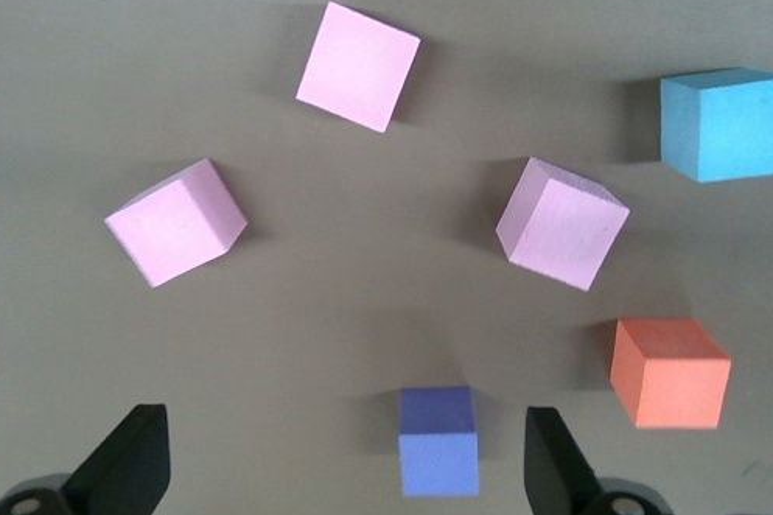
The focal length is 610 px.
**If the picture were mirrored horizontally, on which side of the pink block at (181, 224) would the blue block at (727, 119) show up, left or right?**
left

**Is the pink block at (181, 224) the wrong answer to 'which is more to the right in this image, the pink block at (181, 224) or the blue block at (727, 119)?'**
yes

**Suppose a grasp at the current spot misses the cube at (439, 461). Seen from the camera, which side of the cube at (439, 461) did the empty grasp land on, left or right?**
left

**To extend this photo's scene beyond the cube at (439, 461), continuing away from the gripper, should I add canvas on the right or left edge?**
right

